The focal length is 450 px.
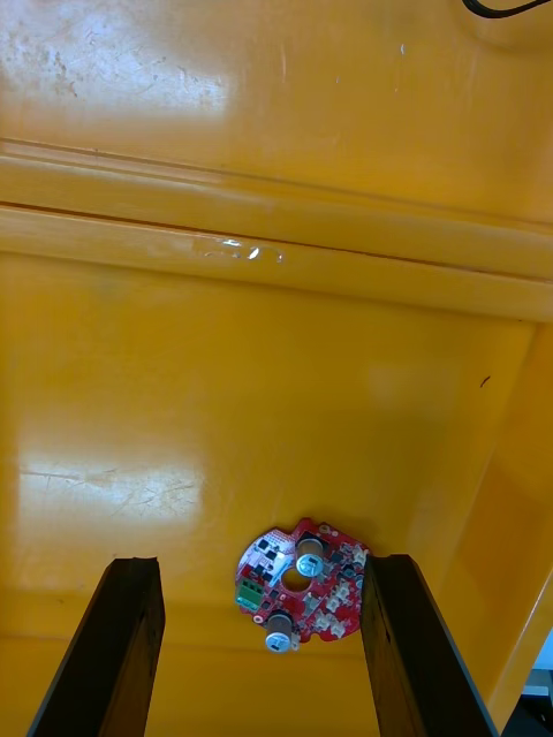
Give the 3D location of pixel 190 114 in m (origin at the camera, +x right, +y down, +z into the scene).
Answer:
(-0.033, -0.107, 0.199)

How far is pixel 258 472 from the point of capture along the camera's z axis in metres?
0.266

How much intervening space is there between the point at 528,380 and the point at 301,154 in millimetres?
169

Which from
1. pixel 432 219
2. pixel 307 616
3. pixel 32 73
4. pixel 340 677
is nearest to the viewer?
pixel 432 219

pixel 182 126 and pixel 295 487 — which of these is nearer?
pixel 182 126

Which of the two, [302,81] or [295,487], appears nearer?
[302,81]

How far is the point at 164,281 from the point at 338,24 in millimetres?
135

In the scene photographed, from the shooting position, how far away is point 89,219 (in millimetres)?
152

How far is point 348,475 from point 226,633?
5.92 inches

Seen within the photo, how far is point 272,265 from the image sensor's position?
16.0 cm

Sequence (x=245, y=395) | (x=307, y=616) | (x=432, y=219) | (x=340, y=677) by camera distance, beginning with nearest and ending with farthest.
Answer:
(x=432, y=219) < (x=245, y=395) < (x=307, y=616) < (x=340, y=677)

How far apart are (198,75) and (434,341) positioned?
17.0 cm

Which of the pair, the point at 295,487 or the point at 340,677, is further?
the point at 340,677

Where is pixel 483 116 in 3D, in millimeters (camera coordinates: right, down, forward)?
(99, -109, 203)

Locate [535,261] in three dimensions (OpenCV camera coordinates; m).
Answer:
(0.097, -0.034, 0.161)

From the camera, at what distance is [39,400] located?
0.805ft

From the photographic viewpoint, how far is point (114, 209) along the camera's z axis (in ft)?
0.495

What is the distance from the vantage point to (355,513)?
277 millimetres

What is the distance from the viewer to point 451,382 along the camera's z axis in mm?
248

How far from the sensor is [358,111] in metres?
0.200

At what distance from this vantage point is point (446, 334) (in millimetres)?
238

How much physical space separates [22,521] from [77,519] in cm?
3.4

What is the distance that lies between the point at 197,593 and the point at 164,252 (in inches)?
9.41
